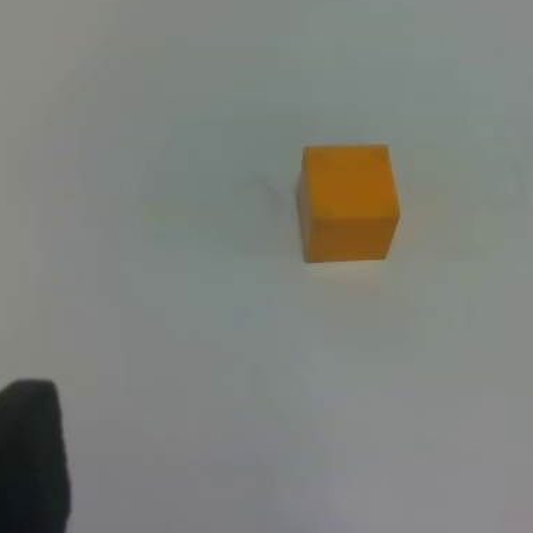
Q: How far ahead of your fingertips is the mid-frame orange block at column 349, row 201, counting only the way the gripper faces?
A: 0.231 metres
